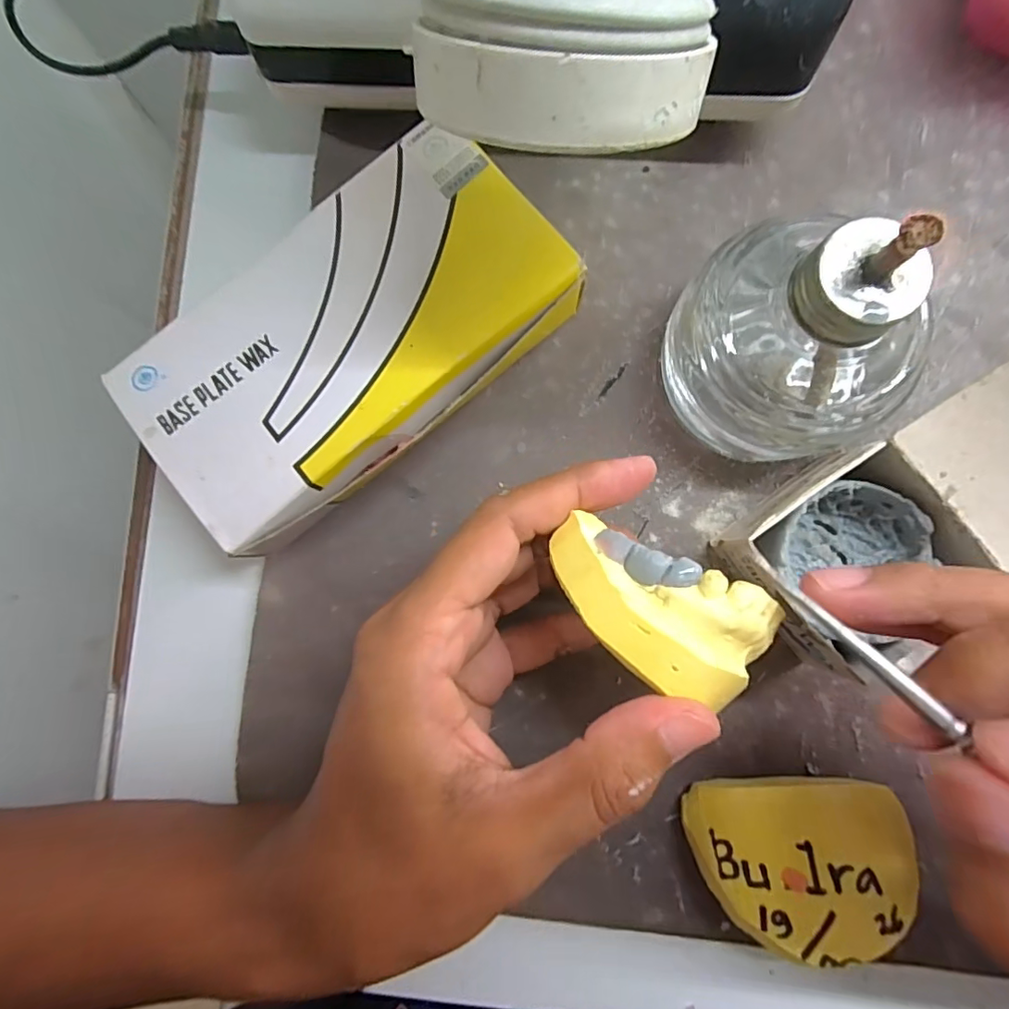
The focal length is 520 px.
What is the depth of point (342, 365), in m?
0.172
